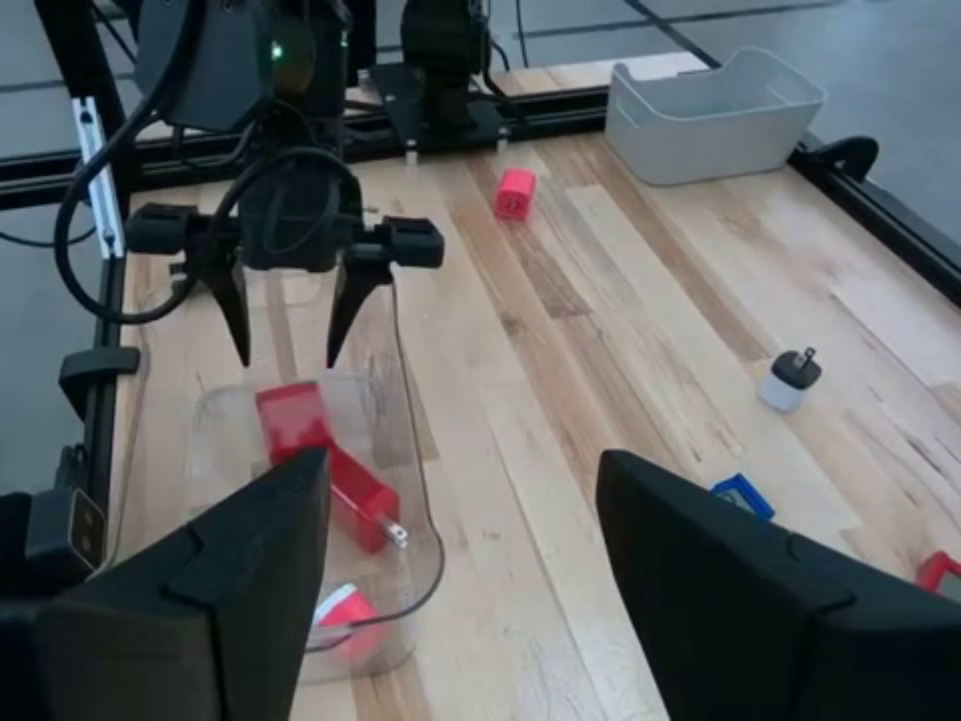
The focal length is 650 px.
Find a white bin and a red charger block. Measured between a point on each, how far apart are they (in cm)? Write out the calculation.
White bin: at (699, 127), depth ≈ 65.3 cm
Red charger block: at (513, 201), depth ≈ 65.5 cm
Offset in the image plane ≈ 20.3 cm
Depth offset = 65.5 − 65.3 = 0.2 cm
Total distance = √(offset in the image plane² + depth offset²) = √(20.3² + 0.2²) = 20.3 cm
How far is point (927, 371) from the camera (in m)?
0.53
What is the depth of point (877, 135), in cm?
253.6
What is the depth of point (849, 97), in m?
2.75
